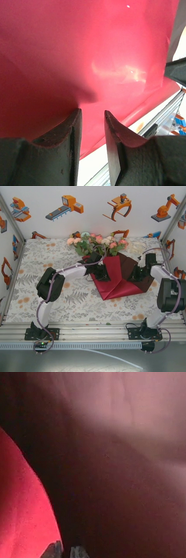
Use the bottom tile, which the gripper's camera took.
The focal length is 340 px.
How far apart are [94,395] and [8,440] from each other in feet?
0.191

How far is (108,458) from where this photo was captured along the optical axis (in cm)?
18.0

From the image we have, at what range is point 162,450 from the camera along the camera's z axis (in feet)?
0.535

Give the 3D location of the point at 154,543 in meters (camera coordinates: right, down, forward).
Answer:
(0.033, 0.043, 0.184)

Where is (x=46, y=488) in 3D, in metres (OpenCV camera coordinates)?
(-0.029, 0.015, 0.212)

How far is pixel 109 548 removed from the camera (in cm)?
20.3

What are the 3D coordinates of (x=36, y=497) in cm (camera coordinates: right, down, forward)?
(-3.2, 1.8, 19.2)

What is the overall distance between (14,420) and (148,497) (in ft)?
0.299

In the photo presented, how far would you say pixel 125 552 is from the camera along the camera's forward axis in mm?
197

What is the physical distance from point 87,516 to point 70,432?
5.1 centimetres

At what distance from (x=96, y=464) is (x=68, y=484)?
0.026m

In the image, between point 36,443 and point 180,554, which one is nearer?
point 180,554

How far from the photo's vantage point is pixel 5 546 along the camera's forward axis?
217mm

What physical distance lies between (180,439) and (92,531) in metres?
0.081

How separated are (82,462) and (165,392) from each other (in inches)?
2.35

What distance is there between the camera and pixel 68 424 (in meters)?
0.185

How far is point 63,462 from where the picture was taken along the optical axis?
197 millimetres

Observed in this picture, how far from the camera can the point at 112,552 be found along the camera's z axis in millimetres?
203

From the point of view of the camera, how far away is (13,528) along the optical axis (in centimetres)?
20.9
